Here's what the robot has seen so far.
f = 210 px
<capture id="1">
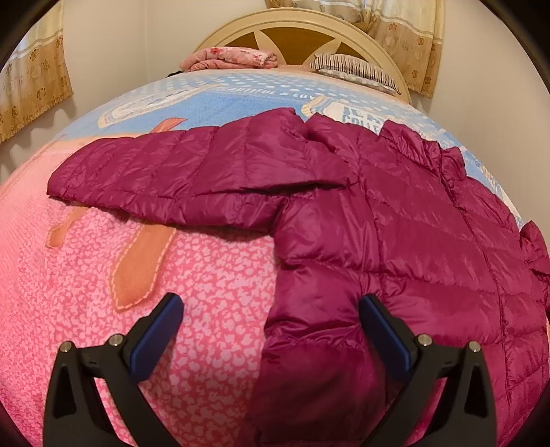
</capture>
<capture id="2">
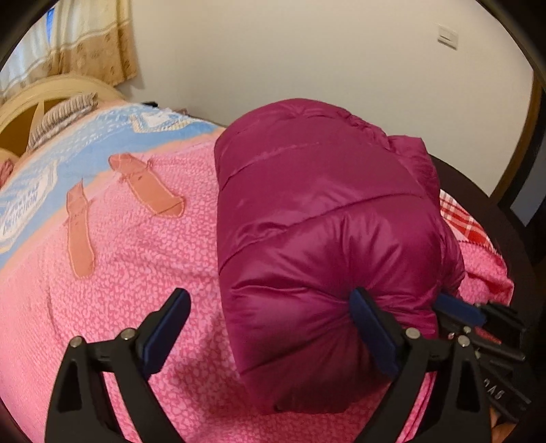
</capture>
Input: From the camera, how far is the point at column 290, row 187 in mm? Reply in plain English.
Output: Depth: 115 mm.
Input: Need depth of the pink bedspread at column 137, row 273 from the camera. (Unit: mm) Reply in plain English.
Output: Somewhere near 150 mm.
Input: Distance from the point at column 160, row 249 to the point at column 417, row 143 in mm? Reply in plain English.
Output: Around 265 mm.
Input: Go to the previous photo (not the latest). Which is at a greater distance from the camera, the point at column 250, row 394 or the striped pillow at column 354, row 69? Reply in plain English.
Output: The striped pillow at column 354, row 69 is farther.
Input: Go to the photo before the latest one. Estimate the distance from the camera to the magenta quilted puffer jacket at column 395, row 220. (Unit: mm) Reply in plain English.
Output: 130 mm or so.
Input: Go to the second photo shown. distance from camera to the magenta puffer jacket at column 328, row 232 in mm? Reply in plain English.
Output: 95 mm, roughly.
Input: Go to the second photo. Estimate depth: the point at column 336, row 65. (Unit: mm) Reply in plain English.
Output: That's 822 mm.
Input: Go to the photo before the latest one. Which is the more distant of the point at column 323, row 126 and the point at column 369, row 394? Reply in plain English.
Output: That's the point at column 323, row 126.
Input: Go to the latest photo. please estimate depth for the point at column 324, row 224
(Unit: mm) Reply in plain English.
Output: Roughly 97 mm from the viewpoint.
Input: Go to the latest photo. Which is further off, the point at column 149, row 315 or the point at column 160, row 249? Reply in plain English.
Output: The point at column 160, row 249 is deeper.
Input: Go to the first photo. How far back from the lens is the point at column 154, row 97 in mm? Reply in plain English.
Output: About 419 mm from the camera.
